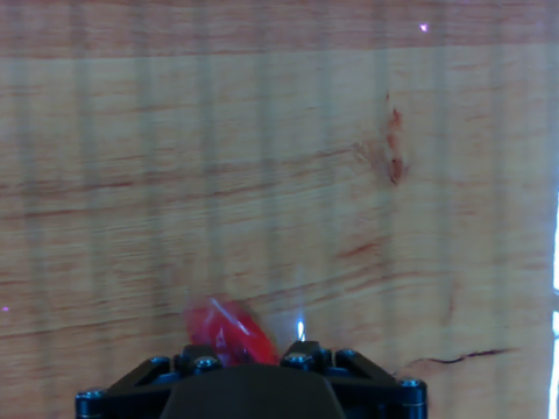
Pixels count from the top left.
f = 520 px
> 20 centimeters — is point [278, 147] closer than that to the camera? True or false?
false
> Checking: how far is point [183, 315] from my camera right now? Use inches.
14.4 inches
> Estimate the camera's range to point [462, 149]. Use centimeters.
37.8 centimeters
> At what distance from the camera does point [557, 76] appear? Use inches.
15.0 inches
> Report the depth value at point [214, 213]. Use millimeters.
364 millimeters
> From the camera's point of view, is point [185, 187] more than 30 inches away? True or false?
false
